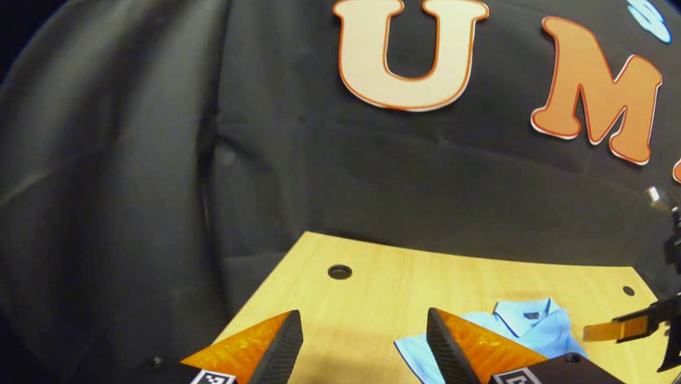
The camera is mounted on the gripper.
Seen from the camera, of the point at <409, 332> and the point at <219, 207> the further one is the point at <219, 207>.
From the point at <463, 20> to the point at <409, 9> it is 0.12 m.
In the comparison between the point at <587, 163> and the point at <535, 273>, the closer to the camera is the point at <587, 163>.
The point at <409, 9> lies at roughly 0.41 m from the camera.
